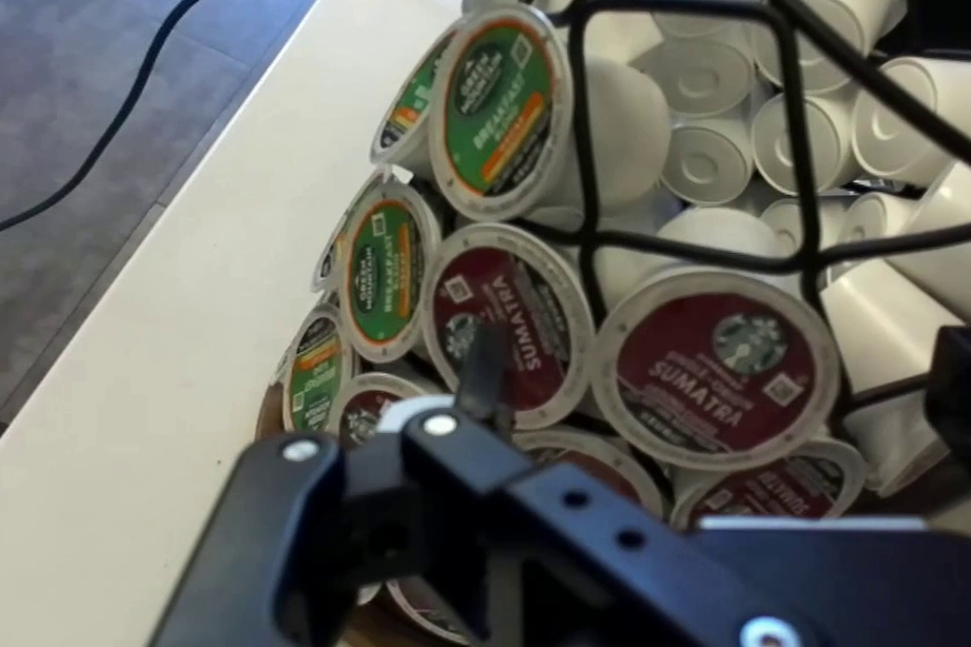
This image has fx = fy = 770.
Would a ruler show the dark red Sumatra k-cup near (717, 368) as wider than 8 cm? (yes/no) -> no
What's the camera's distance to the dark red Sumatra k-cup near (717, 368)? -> Depth: 15.6 cm.
